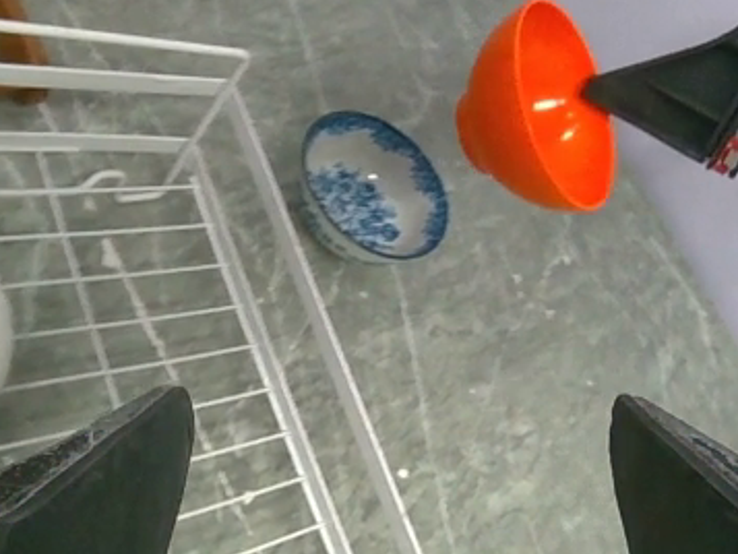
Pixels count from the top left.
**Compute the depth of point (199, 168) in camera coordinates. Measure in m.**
It's about 0.540 m away.

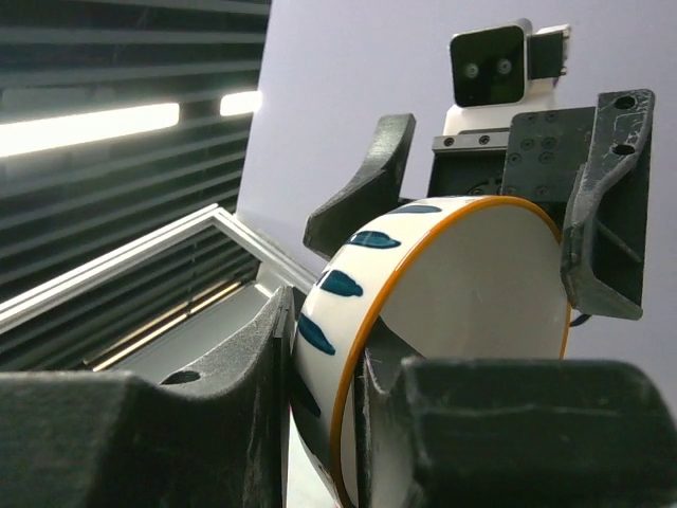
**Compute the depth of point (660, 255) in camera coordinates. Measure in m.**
It's about 0.513 m away.

